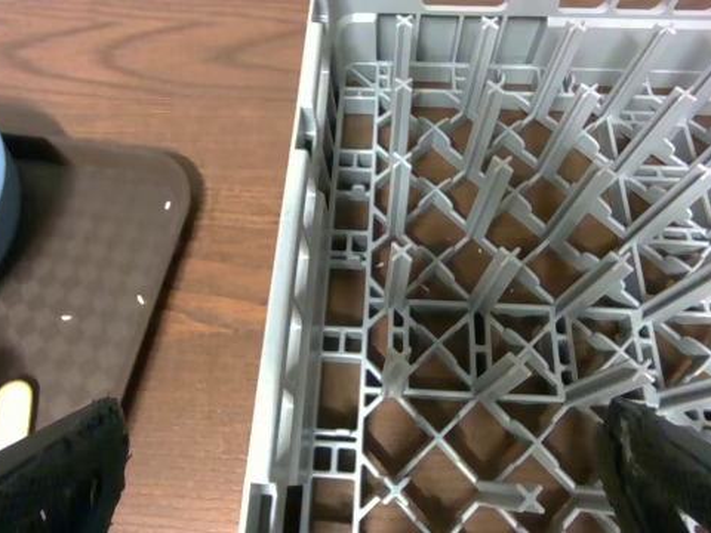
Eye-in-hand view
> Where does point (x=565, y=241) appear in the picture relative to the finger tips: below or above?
In the picture, point (x=565, y=241) is above the finger tips.
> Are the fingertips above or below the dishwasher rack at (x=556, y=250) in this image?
In the image, the fingertips are below the dishwasher rack at (x=556, y=250).
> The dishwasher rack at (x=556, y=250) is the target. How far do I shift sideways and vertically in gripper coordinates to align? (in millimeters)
The sideways and vertical offset from the gripper's axis to the dishwasher rack at (x=556, y=250) is 133 mm right and 54 mm down.
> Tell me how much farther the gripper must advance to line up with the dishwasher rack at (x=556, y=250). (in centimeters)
22.5 cm or so.
